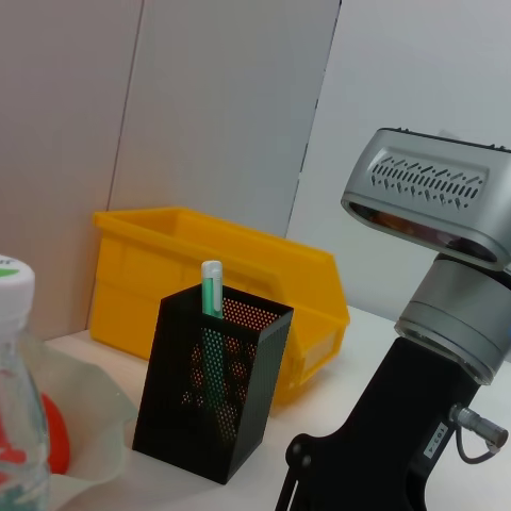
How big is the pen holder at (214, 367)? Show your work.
Real size ~ 13.1 cm
Opposite edges: (187, 470), (231, 289)
Size in the image = sqrt((231 - 187)**2 + (470 - 289)**2) = 186 px
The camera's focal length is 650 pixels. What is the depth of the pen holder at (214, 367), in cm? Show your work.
Distance = focal length * real size / size in the image = 650 * 13.1 / 186 = 45.8 cm
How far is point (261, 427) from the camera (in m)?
0.486
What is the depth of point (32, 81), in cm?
48.7
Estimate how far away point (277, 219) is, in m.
0.954
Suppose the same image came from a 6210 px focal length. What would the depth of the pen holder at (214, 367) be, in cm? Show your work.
Distance = focal length * real size / size in the image = 6210 * 13.1 / 186 = 437.4 cm
